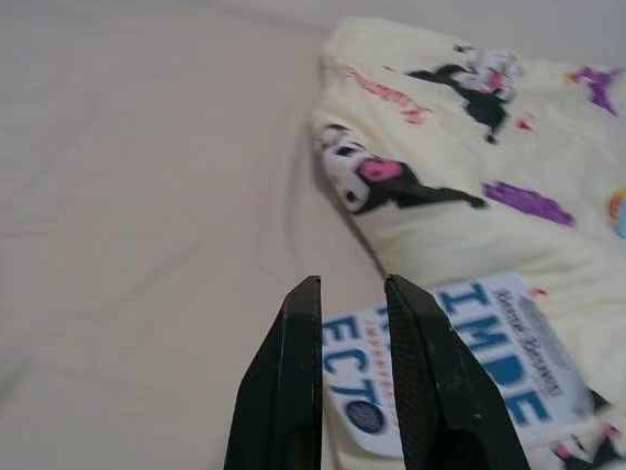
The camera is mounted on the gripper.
Given the surface at (349, 225) and the surface at (175, 343), return the one closer to the camera. Format: JSON
Answer:
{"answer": "surface at (175, 343)"}
Give me the range from the camera to the surface at (278, 18). (Unit: cm) Format: JSON
Answer:
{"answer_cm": 88.8}
how far is the surface at (451, 179) from the surface at (349, 225) in real life
(Unit: cm) Format: JSON
Answer:
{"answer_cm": 14.4}
Please give distance of the surface at (175, 343) from the surface at (603, 225). (Unit: cm) Format: JSON
Answer:
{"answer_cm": 51.4}
I'd like to know the distance between the surface at (278, 18) and the surface at (305, 255). (Unit: cm) Format: JSON
Answer:
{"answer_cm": 61.4}
What distance separates the surface at (451, 179) from the camera? (Unit: cm) Format: JSON
Answer:
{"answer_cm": 54.9}
